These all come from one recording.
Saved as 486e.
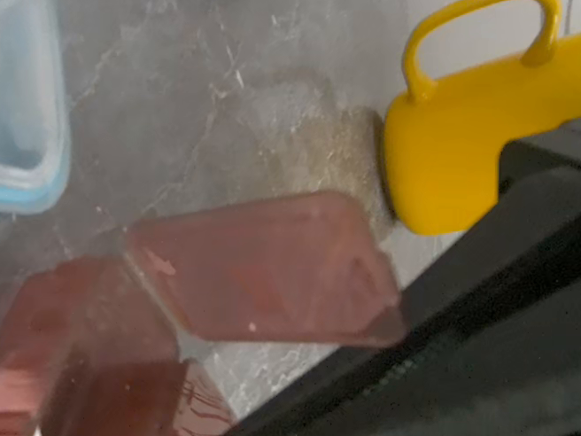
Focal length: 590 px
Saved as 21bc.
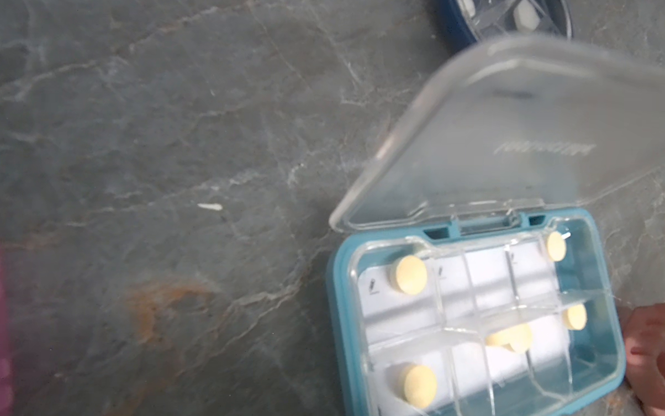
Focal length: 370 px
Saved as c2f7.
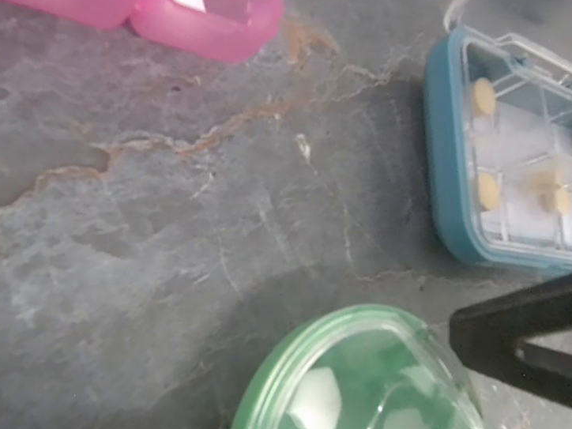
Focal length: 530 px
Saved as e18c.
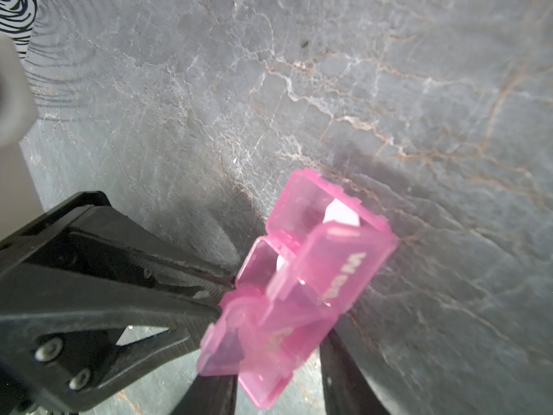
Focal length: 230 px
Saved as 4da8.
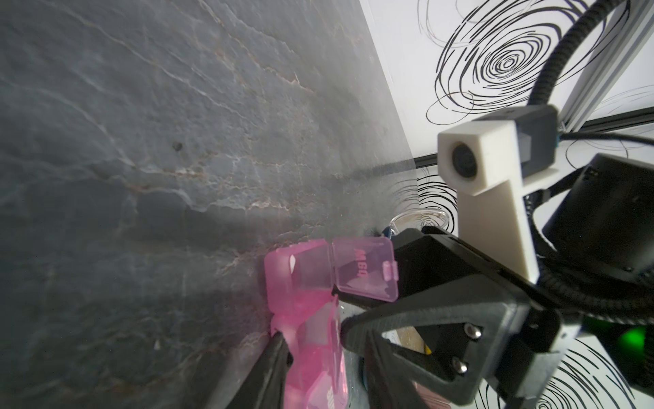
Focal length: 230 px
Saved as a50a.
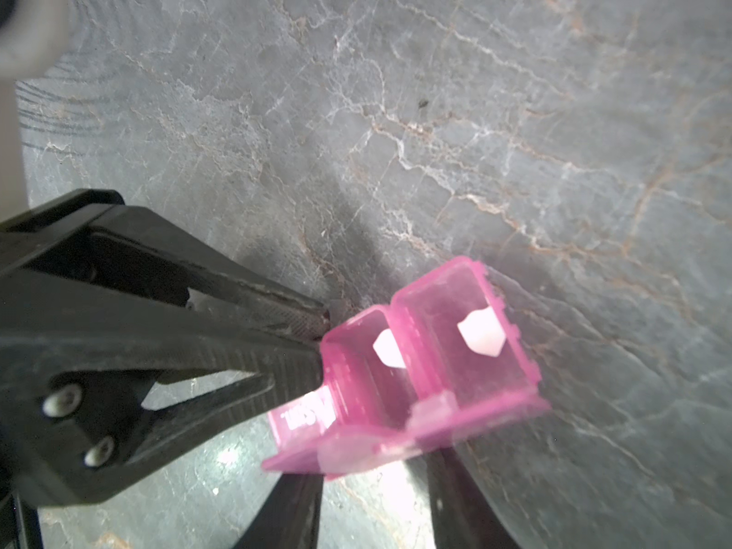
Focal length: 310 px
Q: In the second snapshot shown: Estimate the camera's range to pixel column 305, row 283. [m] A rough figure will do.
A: 0.11
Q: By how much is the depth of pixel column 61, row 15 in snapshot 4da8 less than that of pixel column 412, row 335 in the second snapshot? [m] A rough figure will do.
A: 0.05
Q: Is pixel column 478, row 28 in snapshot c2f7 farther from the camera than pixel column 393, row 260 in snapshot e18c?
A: yes
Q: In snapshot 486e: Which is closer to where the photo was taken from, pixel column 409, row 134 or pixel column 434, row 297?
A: pixel column 434, row 297
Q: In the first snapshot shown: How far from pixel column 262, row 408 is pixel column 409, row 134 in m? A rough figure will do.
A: 0.28
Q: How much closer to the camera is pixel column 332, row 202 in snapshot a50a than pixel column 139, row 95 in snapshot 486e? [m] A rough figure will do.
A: 0.02
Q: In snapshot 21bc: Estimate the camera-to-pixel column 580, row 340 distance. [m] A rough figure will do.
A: 0.13
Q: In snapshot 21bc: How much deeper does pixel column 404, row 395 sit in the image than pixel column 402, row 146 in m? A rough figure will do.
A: 0.04
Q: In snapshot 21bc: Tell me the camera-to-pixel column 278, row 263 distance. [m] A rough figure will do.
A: 0.11
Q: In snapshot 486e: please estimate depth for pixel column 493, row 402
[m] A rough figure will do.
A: 0.09
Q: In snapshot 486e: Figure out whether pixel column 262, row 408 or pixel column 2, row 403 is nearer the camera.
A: pixel column 2, row 403
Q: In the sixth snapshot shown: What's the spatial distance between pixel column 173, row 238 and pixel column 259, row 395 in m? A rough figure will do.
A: 0.06
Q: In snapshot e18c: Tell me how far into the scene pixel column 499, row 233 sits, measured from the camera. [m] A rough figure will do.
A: 0.07
